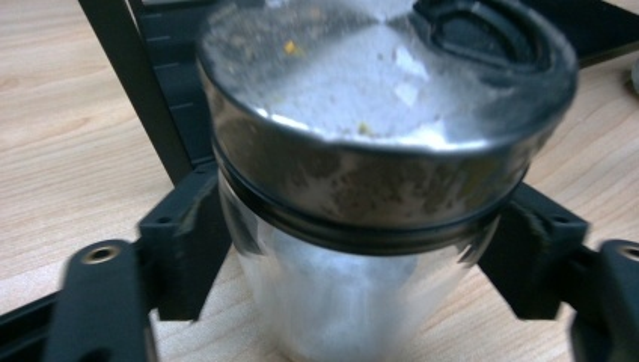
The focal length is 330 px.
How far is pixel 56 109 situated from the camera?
0.19 meters

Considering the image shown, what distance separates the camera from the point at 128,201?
0.15m

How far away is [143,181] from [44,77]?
0.419 feet

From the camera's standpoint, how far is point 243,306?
12.5 cm

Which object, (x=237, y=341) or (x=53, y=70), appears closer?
(x=237, y=341)

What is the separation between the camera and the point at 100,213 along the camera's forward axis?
0.15 meters

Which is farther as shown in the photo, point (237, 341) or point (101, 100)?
point (101, 100)

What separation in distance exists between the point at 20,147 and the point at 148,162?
0.237ft

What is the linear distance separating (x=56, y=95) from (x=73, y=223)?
10.5 cm

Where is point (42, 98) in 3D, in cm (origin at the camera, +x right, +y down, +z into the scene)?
(-16.9, -5.0, 19.8)

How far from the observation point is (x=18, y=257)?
0.439ft

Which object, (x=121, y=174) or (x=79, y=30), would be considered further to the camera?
(x=79, y=30)

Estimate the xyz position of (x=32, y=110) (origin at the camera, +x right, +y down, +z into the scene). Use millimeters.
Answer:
(-169, -42, 191)

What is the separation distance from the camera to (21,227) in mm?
143

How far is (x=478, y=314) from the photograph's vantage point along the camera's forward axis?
5.00 inches

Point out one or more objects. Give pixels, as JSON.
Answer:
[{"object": "shaker", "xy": [377, 187]}]

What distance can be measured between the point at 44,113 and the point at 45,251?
0.10m

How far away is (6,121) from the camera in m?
0.18
